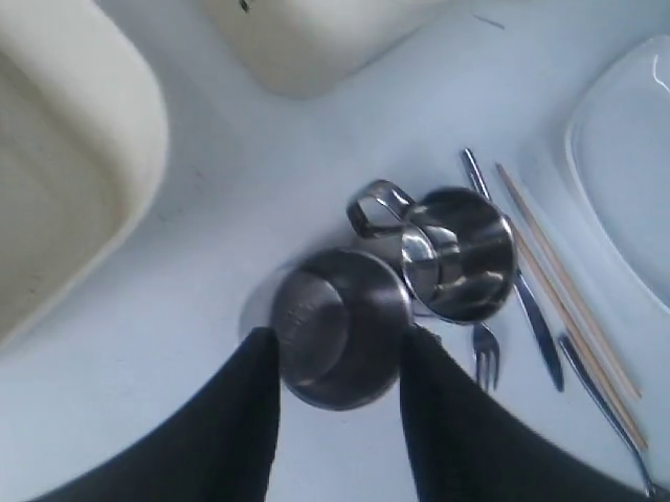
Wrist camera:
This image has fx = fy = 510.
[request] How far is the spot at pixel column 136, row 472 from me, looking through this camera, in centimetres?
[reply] 6 centimetres
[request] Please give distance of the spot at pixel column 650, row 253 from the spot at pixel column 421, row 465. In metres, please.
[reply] 0.45 metres
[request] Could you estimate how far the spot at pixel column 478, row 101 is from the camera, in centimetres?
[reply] 44 centimetres
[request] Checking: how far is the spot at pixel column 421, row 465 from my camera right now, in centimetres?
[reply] 11 centimetres
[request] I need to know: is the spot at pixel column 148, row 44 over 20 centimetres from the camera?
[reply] Yes
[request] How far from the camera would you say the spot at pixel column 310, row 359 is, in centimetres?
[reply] 33 centimetres
